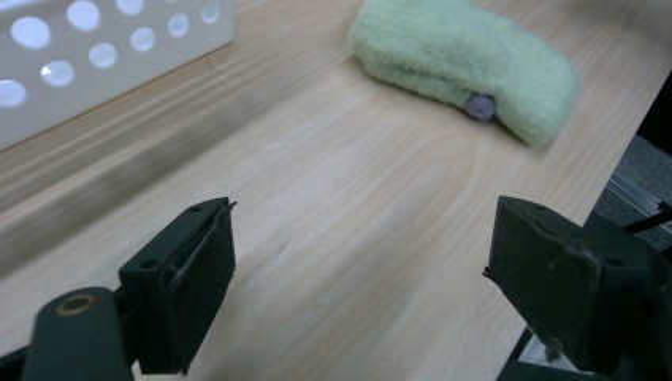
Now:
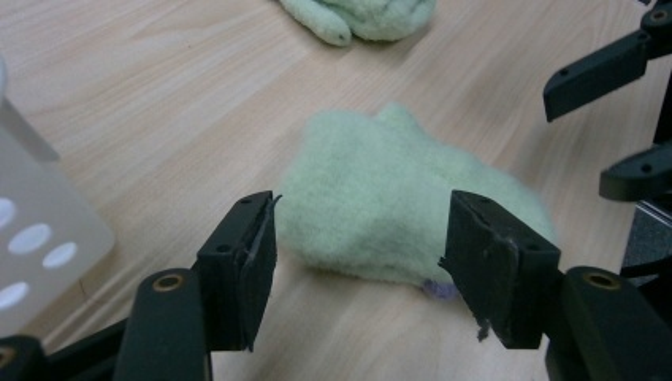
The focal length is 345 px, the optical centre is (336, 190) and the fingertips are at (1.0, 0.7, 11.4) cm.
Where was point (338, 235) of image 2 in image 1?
[407, 39]
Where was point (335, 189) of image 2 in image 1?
[407, 9]
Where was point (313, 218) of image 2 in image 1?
[388, 26]
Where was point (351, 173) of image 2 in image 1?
[419, 4]
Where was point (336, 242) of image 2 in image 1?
[406, 44]
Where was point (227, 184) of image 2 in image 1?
[313, 26]
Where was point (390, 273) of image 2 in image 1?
[442, 86]
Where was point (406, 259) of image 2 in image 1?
[457, 69]
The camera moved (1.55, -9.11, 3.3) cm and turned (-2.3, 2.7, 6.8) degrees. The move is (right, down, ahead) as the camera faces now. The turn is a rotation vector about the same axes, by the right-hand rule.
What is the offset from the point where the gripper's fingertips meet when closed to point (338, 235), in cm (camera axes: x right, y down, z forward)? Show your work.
Same point in image 1: (407, 39)
Lens distortion: small
Corrected for the turn = (407, 39) rotated by (2.3, -2.7, -6.8) degrees = (372, 17)
Disparity in y = 17 - 235 = -218 px
Pixels from centre = 17 - 190 = -173 px
Depth = (focal length * move down - pixels from centre * move ahead) / disparity = (345 * (-9.11) - (-173) * 3.3) / (-218) = (-3142.95 - (-570.9)) / (-218) = -2572.05 / (-218) = 11.8 cm
Right of the camera = (x - centre x) * depth / focal length = (338 - 336) * 11.8 / 345 = 0.1 cm
Down from the camera = (y - centre y) * depth / focal length = (235 - 190) * 11.8 / 345 = 1.5 cm
Offset = (right, down, depth) - fingertips = (0.1, 1.5, 11.8) - (1.0, 0.7, 11.4) = (-0.9, 0.8, 0.4) cm
Between the fingers? yes
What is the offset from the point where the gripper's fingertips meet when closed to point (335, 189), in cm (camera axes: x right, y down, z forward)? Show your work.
Same point in image 1: (407, 9)
Lens distortion: small
Corrected for the turn = (407, 9) rotated by (2.3, -2.7, -6.8) degrees = (369, -14)
Disparity in y = -14 - 189 = -203 px
Pixels from centre = -14 - 190 = -204 px
Depth = (focal length * move down - pixels from centre * move ahead) / disparity = (345 * (-9.11) - (-204) * 3.3) / (-203) = (-3142.95 - (-673.2)) / (-203) = -2469.75 / (-203) = 12.2 cm
Right of the camera = (x - centre x) * depth / focal length = (335 - 336) * 12.2 / 345 = 0.0 cm
Down from the camera = (y - centre y) * depth / focal length = (189 - 190) * 12.2 / 345 = 0.0 cm
Offset = (right, down, depth) - fingertips = (0.0, 0.0, 12.2) - (1.0, 0.7, 11.4) = (-1.0, -0.7, 0.8) cm
Between the fingers? maybe
